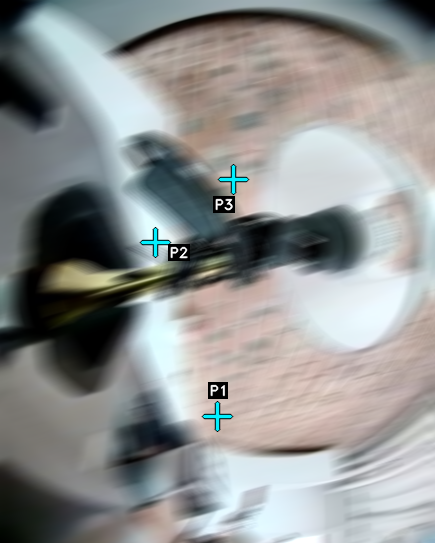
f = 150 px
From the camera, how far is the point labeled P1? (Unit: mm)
586
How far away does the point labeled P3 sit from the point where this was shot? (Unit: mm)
292
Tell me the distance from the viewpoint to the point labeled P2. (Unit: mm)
277
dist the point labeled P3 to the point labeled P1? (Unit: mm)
1013
